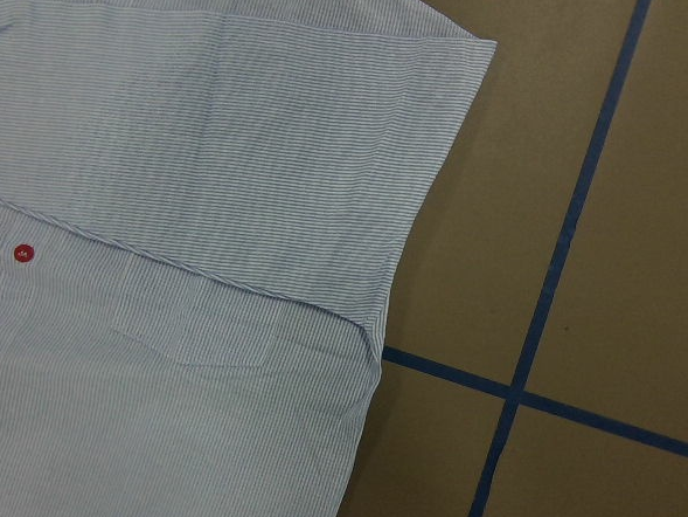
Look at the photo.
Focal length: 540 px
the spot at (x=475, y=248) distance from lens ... 38.7 centimetres
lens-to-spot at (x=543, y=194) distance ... 38.7 centimetres
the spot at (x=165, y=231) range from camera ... 38.2 centimetres
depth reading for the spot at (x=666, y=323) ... 38.6 centimetres
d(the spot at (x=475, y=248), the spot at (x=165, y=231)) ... 22.1 centimetres
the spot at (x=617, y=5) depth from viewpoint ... 38.7 centimetres
